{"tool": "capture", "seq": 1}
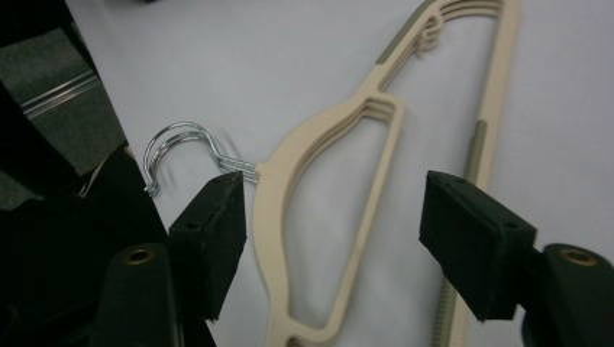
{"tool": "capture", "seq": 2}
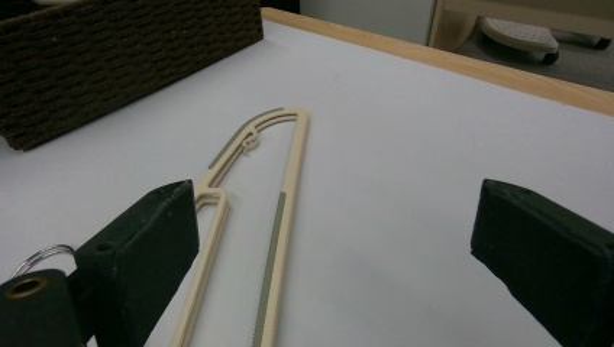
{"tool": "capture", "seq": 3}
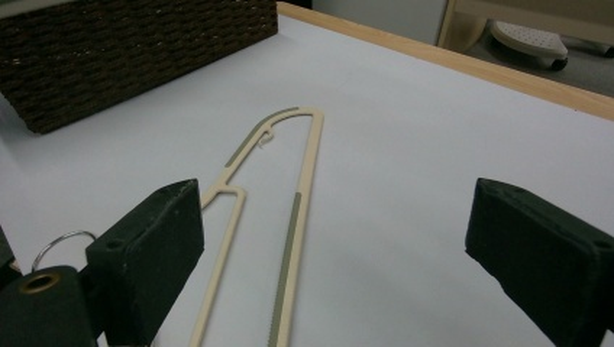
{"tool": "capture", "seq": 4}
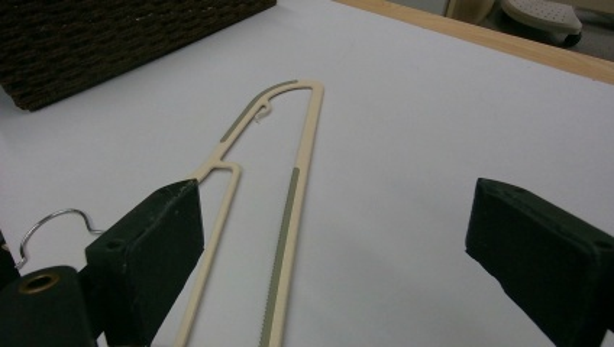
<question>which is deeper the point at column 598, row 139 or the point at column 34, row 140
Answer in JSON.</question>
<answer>{"value": "point at column 34, row 140"}</answer>
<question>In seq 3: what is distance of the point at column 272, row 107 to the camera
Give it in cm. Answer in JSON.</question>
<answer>{"value_cm": 38.0}</answer>
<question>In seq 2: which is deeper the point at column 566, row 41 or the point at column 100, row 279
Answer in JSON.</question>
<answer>{"value": "point at column 566, row 41"}</answer>
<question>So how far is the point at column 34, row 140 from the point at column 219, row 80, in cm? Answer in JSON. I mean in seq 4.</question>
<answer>{"value_cm": 19.7}</answer>
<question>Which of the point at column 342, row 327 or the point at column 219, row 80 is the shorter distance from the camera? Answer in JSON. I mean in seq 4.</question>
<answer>{"value": "point at column 342, row 327"}</answer>
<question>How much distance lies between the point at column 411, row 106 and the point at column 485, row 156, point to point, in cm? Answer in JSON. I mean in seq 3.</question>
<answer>{"value_cm": 10.3}</answer>
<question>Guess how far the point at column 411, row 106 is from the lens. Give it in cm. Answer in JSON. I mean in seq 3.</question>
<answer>{"value_cm": 37.0}</answer>
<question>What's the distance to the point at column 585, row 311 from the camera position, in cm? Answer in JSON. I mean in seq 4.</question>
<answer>{"value_cm": 6.4}</answer>
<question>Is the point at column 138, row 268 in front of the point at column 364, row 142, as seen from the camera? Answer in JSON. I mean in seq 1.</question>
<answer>{"value": true}</answer>
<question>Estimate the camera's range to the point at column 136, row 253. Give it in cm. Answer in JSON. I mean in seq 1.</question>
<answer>{"value_cm": 7.0}</answer>
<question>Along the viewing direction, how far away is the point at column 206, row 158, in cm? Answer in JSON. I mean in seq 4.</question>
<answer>{"value_cm": 28.5}</answer>
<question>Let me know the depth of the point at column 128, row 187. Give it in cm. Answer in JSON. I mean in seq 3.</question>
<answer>{"value_cm": 29.9}</answer>
